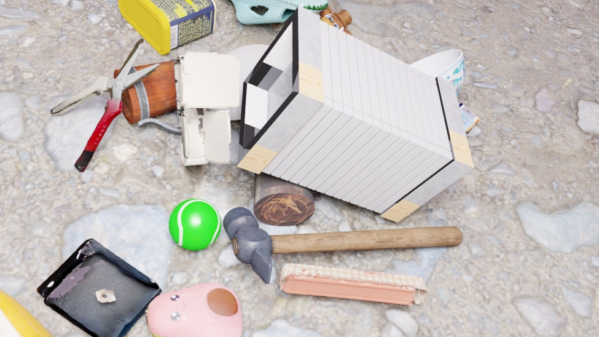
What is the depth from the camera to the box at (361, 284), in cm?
70.4
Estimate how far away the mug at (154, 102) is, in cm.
82.0
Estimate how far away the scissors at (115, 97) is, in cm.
76.9
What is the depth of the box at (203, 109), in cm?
72.1
